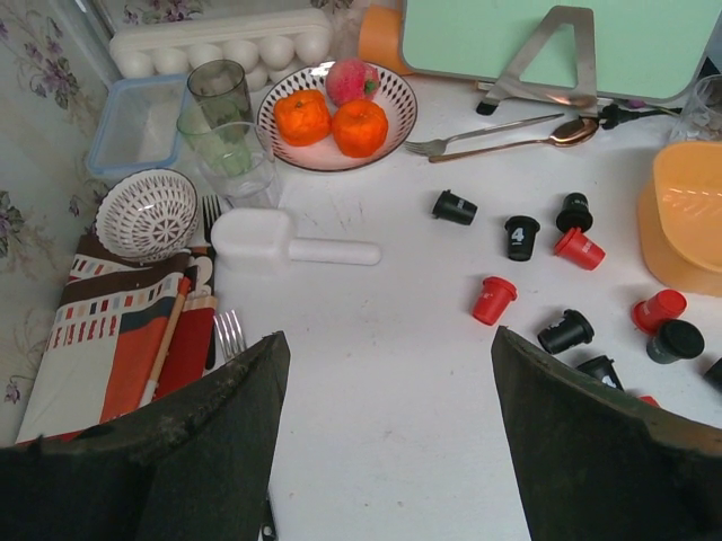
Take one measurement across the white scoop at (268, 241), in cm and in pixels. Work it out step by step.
Actual size ≈ 15.8 cm
Edges: (212, 241), (359, 241)
Apparent size = 359 - 212 = 147 px
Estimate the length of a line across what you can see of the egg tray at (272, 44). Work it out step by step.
Actual size ≈ 28.6 cm
Edges: (117, 67), (330, 44)
Apparent size = √((330 - 117)² + (67 - 44)²) = 214 px
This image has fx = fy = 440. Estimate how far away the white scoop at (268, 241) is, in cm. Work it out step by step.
Depth = focal length × actual size / apparent size = 440 × 15.8 / 147 = 47.3 cm
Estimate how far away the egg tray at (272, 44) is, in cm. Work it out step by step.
Depth = focal length × actual size / apparent size = 440 × 28.6 / 214 = 58.8 cm
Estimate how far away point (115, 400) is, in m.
0.405
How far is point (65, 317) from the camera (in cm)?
47.1
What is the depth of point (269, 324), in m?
0.463
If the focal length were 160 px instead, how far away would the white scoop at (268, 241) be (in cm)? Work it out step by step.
Depth = focal length × actual size / apparent size = 160 × 15.8 / 147 = 17.2 cm
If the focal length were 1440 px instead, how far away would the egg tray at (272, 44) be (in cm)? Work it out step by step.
Depth = focal length × actual size / apparent size = 1440 × 28.6 / 214 = 192.4 cm
